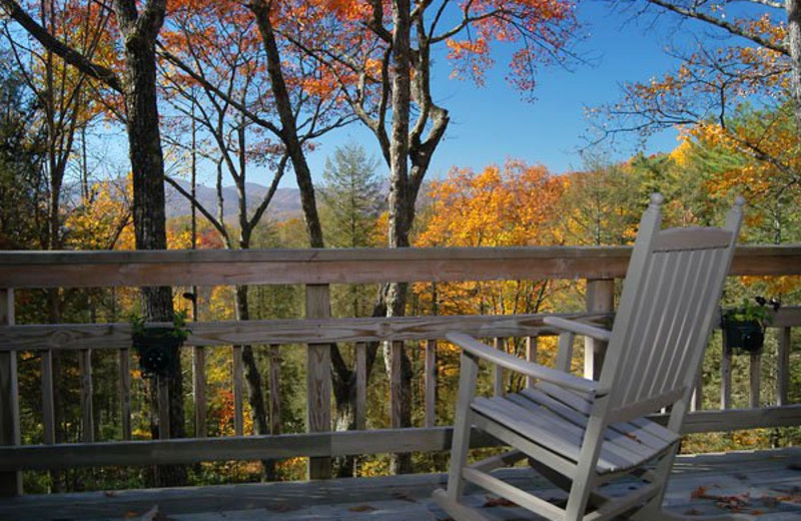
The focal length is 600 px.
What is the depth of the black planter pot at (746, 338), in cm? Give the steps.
Endpoints: (723, 332), (764, 332)
Actual size ≈ 18.5 cm
Size in pixels = 764 − 723 = 41 px
Distance = focal length × actual size / size in pixels = 600 × 18.5 / 41 = 270.7 cm
